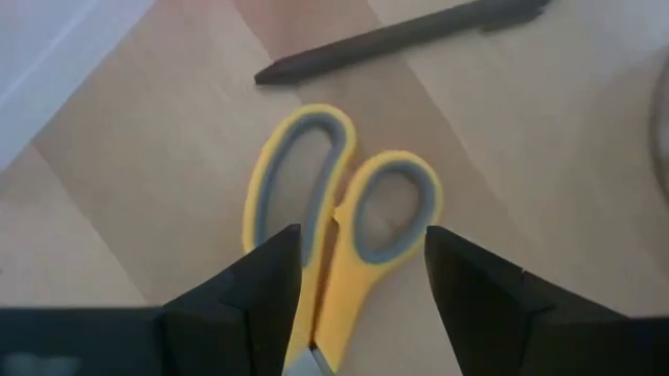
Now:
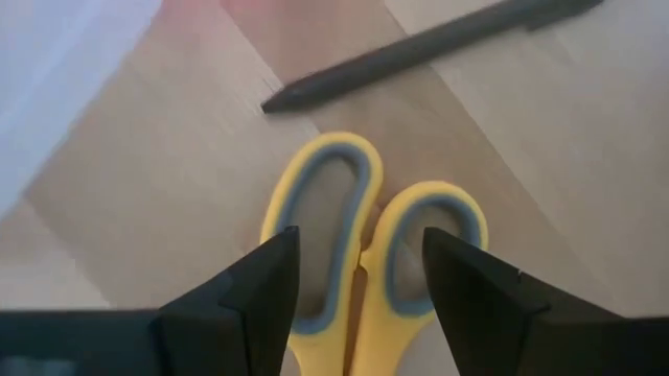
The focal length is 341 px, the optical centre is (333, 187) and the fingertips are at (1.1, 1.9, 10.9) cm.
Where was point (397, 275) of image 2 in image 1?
[365, 229]
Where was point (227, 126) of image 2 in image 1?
[222, 94]
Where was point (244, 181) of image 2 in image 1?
[234, 142]
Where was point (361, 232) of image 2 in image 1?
[334, 190]
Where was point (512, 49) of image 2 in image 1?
[470, 45]
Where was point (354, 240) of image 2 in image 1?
[328, 198]
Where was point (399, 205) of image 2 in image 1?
[368, 166]
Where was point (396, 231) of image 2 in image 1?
[365, 192]
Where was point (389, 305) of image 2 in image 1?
[357, 251]
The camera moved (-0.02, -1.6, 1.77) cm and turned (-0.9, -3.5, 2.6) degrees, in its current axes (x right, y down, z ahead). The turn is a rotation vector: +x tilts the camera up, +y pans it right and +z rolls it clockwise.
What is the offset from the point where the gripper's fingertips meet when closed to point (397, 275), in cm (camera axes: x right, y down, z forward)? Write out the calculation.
In image 1: (365, 229)
Lens distortion: small
With the camera's turn undone = (365, 229) rotated by (0.9, 3.5, -2.6) degrees = (388, 222)
Parallax in y = 222 - 275 = -53 px
Pixels from centre = 222 - 187 = 35 px
Depth = (focal length * move down - pixels from centre * move ahead) / parallax = (341 * (-1.6) - 35 * 1.77) / (-53) = (-545.6 - 61.95) / (-53) = -607.55 / (-53) = 11.5 cm
Right of the camera = (x - centre x) * depth / focal length = (397 - 333) * 11.5 / 341 = 2.2 cm
Down from the camera = (y - centre y) * depth / focal length = (275 - 187) * 11.5 / 341 = 3.0 cm
From the fingertips = (right, down, depth) - fingertips = (2.2, 3.0, 11.5) - (1.1, 1.9, 10.9) = (1.1, 1.1, 0.6) cm
Between the fingers? maybe
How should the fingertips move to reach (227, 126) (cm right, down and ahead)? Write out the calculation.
In image 1: (222, 94)
Lens distortion: small
With the camera's turn undone = (222, 94) rotated by (0.9, 3.5, -2.6) degrees = (240, 95)
Parallax in y = 95 - 126 = -31 px
Pixels from centre = 95 - 187 = -92 px
Depth = (focal length * move down - pixels from centre * move ahead) / parallax = (341 * (-1.6) - (-92) * 1.77) / (-31) = (-545.6 - (-162.84)) / (-31) = -382.76 / (-31) = 12.3 cm
Right of the camera = (x - centre x) * depth / focal length = (227 - 333) * 12.3 / 341 = -3.8 cm
Down from the camera = (y - centre y) * depth / focal length = (126 - 187) * 12.3 / 341 = -2.2 cm
From the fingertips = (right, down, depth) - fingertips = (-3.8, -2.2, 12.3) - (1.1, 1.9, 10.9) = (-4.9, -4.1, 1.4) cm
Between the fingers? no
